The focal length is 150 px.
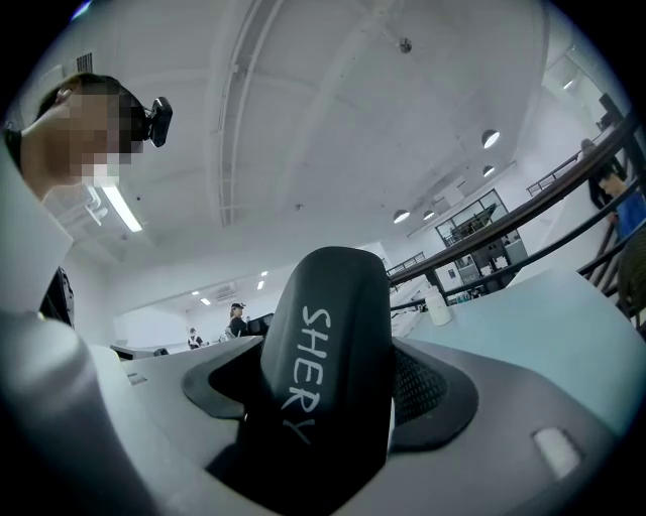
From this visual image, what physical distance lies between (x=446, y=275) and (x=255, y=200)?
8819mm

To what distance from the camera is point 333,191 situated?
3977 mm

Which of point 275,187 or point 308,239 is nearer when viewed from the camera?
point 275,187

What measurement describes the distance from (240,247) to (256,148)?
2.123 meters

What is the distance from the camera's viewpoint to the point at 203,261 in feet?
9.344

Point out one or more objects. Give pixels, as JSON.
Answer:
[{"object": "black oblong case", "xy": [328, 353]}]

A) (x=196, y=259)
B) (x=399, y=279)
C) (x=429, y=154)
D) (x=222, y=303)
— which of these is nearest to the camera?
(x=399, y=279)

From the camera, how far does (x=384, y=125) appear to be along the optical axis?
244.2cm

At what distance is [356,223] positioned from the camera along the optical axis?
5.173 metres

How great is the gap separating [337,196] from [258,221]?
90.11 inches

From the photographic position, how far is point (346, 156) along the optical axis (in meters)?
3.019

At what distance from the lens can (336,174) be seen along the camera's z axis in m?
3.451

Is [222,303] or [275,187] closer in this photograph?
[275,187]

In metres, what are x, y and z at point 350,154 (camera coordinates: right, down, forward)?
(0.645, -2.412, 2.994)

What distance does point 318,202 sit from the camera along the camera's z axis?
163.05 inches

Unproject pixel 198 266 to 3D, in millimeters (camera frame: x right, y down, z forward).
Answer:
(-2664, 101, 2775)

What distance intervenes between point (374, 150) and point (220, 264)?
14.521ft

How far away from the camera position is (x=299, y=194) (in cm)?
358.2
